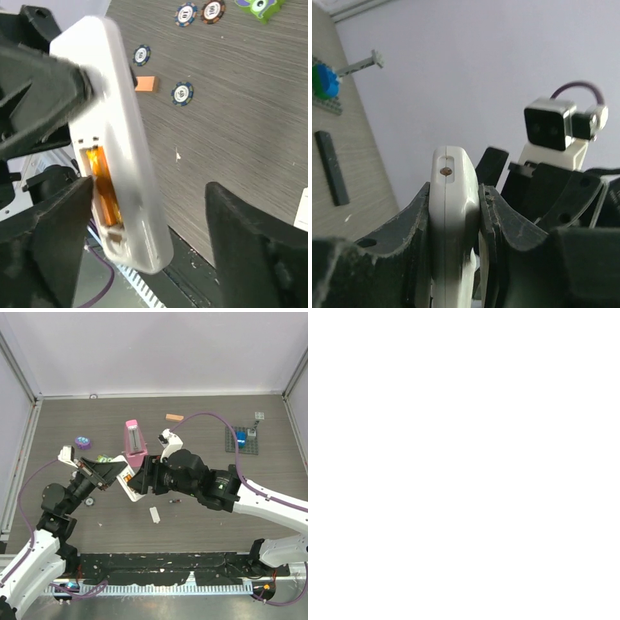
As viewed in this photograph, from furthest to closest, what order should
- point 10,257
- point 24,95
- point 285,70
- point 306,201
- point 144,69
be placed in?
point 144,69, point 285,70, point 306,201, point 24,95, point 10,257

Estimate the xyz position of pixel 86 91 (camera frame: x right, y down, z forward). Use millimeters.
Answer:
(-30, -28, 122)

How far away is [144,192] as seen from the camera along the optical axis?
0.131 meters

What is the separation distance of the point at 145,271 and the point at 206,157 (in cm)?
27.9

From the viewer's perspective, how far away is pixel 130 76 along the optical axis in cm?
13.3

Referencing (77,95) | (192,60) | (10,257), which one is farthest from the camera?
(192,60)

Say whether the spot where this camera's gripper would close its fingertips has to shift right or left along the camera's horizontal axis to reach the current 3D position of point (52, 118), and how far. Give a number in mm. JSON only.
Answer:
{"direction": "left", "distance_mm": 46}

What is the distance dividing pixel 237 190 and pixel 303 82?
15.6 cm

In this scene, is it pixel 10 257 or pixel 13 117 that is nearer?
pixel 10 257

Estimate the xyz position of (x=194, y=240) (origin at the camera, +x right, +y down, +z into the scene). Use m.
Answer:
(0.058, 0.126, 0.403)

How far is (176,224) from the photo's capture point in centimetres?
42.5

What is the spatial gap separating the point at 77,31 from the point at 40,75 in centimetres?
2.7

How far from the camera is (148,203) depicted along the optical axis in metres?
0.132

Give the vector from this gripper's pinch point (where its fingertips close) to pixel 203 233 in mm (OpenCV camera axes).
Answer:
(74, 97, 246)

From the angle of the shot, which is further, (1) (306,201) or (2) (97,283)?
(2) (97,283)

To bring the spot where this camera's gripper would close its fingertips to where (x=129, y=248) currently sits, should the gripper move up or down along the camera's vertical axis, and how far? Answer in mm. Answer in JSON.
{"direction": "down", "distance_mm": 32}

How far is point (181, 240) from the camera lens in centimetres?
41.6

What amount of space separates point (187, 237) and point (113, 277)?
0.172 meters

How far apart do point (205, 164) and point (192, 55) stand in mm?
174

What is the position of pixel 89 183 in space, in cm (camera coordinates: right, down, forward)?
(-3.3, 1.5, 14.1)

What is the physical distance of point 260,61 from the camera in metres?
0.368

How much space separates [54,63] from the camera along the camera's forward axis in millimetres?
127

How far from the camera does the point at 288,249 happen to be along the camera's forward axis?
0.060 m

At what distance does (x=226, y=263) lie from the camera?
0.353 feet

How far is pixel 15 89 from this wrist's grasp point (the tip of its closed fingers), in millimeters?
92

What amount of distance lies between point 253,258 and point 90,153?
0.095m

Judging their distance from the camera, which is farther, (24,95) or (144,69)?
(144,69)
